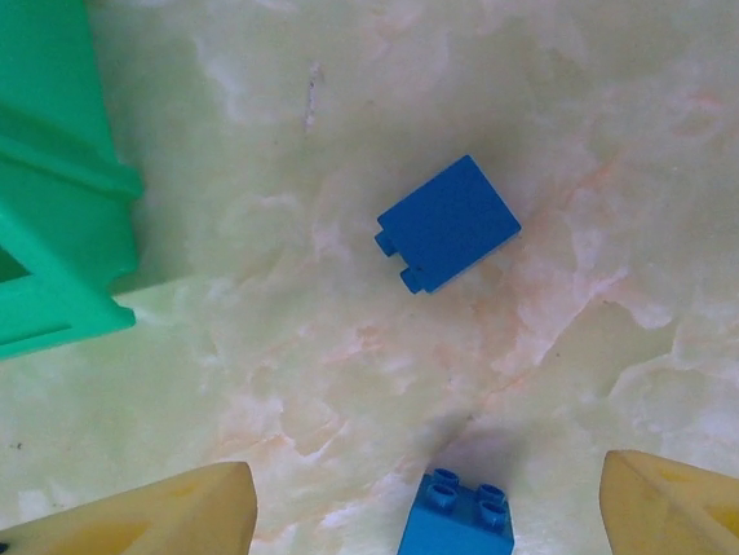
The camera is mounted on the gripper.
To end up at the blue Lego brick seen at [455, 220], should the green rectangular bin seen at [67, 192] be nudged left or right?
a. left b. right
b.
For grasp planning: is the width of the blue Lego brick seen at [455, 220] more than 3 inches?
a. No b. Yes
a.
